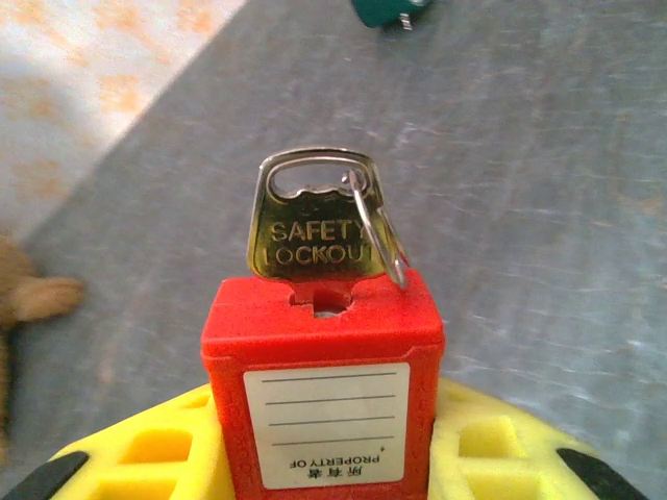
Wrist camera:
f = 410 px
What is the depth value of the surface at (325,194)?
Roughly 2.7 inches
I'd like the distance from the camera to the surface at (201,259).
Roughly 13.8 inches
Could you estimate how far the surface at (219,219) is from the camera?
Roughly 14.4 inches
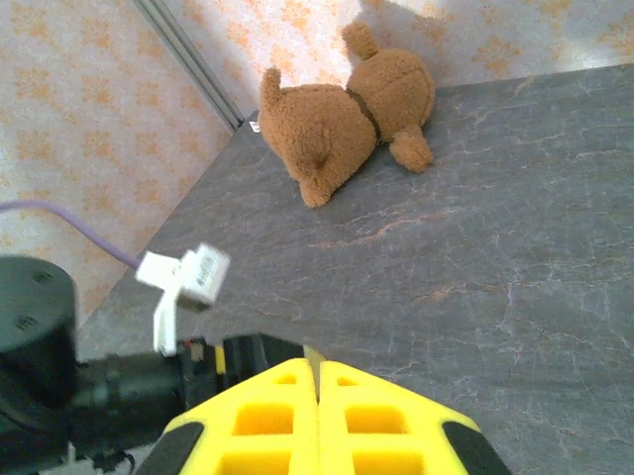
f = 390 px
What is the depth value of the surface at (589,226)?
Roughly 13.7 inches
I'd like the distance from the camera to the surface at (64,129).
Roughly 25.4 inches
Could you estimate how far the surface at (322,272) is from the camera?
Roughly 18.1 inches
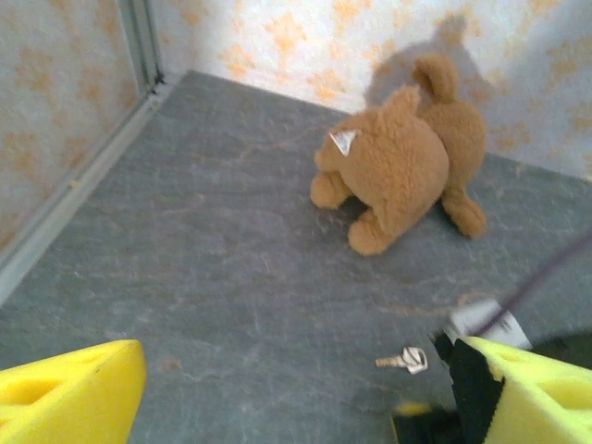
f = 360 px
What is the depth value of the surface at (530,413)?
Roughly 2.5 inches
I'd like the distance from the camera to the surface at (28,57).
Roughly 15.1 inches
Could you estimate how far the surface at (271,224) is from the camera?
Roughly 17.1 inches
